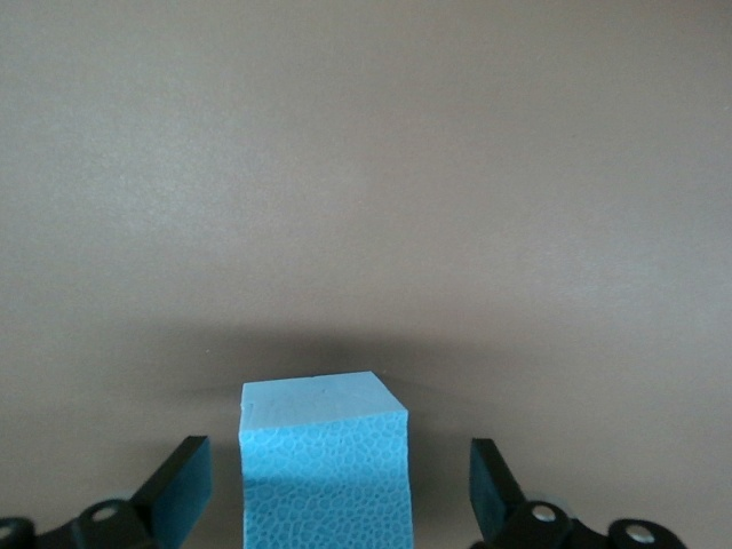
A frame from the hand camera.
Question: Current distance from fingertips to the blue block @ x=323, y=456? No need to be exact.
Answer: about 1 in

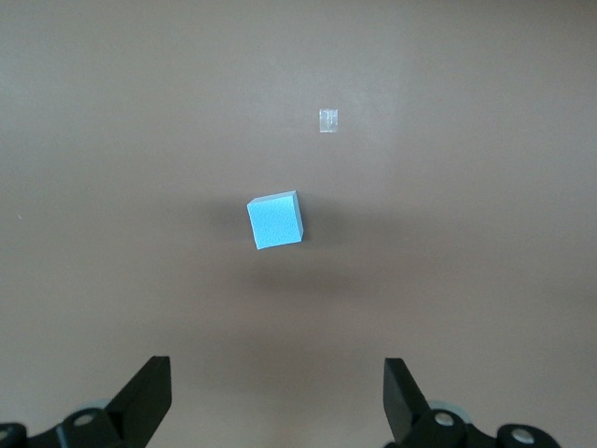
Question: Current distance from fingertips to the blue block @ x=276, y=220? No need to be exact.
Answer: about 12 in

